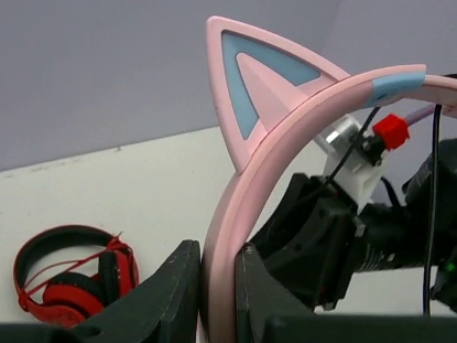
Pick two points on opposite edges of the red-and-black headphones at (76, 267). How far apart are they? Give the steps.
Physical span ~ 15.9 cm
Edges: (18, 300), (122, 243)
Span in the image = sqrt((122 - 18)**2 + (300 - 243)**2) = 119 px
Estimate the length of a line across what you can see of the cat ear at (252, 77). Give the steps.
Physical span ~ 3.9 cm
Edges: (207, 25), (285, 115)
Span in the image = sqrt((285 - 207)**2 + (115 - 25)**2) = 119 px
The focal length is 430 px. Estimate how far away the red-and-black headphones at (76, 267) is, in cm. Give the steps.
Distance from the camera = focal length * physical span / span in the image = 430 * 15.9 / 119 = 57.5 cm
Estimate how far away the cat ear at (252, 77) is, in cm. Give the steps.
Distance from the camera = focal length * physical span / span in the image = 430 * 3.9 / 119 = 14.1 cm
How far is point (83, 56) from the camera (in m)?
0.70
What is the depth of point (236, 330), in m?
0.12
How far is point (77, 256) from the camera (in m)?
0.67
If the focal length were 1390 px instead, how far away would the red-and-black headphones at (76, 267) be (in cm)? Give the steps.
Distance from the camera = focal length * physical span / span in the image = 1390 * 15.9 / 119 = 185.7 cm
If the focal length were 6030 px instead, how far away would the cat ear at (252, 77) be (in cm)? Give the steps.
Distance from the camera = focal length * physical span / span in the image = 6030 * 3.9 / 119 = 197.6 cm
